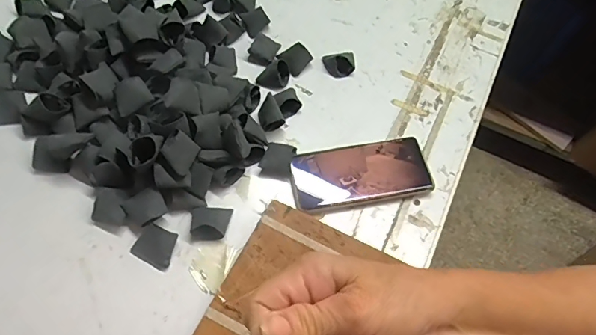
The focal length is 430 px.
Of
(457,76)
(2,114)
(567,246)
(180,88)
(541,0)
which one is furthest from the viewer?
(567,246)

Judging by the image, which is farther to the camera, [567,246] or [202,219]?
[567,246]

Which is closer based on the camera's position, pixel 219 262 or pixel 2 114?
pixel 219 262

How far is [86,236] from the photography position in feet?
1.49

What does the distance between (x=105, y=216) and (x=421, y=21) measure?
517 millimetres

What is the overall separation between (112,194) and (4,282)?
0.429ft

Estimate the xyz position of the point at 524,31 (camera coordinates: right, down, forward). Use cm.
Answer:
(60.6, -36.5, 113.6)

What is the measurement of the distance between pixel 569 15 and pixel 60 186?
1090 mm

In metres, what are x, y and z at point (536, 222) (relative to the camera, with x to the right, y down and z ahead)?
(0.738, 0.170, 1.322)

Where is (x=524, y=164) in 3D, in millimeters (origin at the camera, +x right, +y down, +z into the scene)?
(732, -9, 1378)

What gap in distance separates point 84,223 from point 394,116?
390 millimetres

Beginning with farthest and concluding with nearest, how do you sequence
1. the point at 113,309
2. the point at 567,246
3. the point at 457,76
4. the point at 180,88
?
the point at 567,246, the point at 457,76, the point at 180,88, the point at 113,309

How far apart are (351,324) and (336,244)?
0.24 m

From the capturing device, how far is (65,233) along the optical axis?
454mm

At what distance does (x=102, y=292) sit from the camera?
1.409 ft

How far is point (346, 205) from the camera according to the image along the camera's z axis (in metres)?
0.48

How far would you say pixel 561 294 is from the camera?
0.903 feet

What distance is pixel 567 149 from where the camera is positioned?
4.040ft

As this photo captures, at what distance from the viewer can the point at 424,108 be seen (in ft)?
1.87

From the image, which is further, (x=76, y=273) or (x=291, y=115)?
(x=291, y=115)

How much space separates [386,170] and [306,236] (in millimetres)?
125

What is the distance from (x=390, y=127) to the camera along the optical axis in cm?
55.0

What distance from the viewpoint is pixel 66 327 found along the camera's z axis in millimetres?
413
